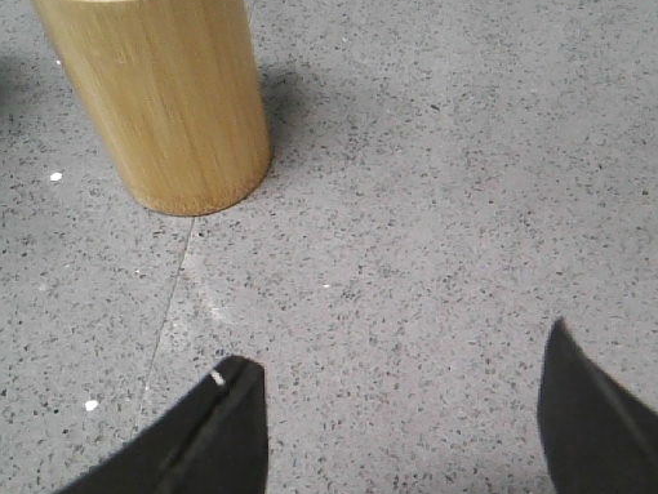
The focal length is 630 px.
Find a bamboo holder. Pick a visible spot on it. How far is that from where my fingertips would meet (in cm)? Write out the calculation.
Where the fingertips would meet: at (403, 397), depth ≈ 11.7 cm
Bamboo holder: at (160, 63), depth ≈ 24.9 cm
Ahead = object depth - fingertip depth = 24.9 - 11.7 = 13.2 cm
Right of the fingertips ≈ -9.1 cm
Down from the fingertips ≈ -9.4 cm
Straight-line distance = sqrt(ahead^2 + right^2 + down^2) = sqrt(13.2^2 + (-9.1)^2 + (-9.4)^2) = 18.6 cm
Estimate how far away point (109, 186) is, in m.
0.34
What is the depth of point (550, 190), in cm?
34.4
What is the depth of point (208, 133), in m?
0.29
